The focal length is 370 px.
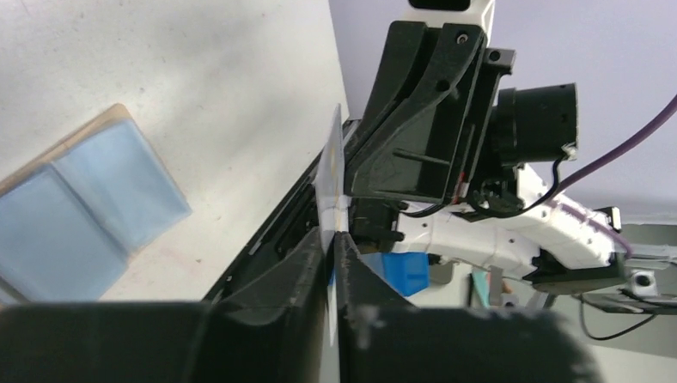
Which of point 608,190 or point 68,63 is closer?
point 68,63

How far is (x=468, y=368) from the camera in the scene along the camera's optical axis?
2.9 centimetres

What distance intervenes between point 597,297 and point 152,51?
0.841m

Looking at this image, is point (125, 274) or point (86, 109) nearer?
point (86, 109)

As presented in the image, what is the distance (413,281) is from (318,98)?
2.073 ft

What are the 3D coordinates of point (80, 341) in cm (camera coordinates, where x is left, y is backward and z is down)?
(2.2, -3.1, 1.3)

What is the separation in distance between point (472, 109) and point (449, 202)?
0.188ft

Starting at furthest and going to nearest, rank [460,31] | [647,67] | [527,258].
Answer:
[647,67] → [527,258] → [460,31]

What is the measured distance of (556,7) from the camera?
1.864ft

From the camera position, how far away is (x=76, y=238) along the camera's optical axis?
0.258 meters

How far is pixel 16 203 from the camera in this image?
229 mm

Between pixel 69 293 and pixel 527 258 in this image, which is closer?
pixel 69 293

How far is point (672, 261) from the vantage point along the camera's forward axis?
726 millimetres

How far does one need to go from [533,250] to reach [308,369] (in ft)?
1.620

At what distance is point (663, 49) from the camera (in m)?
0.559

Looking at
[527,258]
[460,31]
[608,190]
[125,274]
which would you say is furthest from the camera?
[608,190]

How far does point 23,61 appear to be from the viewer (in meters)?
0.234

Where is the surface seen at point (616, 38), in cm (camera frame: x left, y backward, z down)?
(-43.3, -56.8, -23.9)

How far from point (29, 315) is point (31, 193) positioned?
0.867ft

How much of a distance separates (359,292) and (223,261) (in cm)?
36.2

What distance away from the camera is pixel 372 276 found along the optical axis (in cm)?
9.3

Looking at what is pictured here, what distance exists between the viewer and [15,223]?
0.750 feet

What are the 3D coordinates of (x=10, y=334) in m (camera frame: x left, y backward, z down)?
(0.028, -0.032, 0.012)
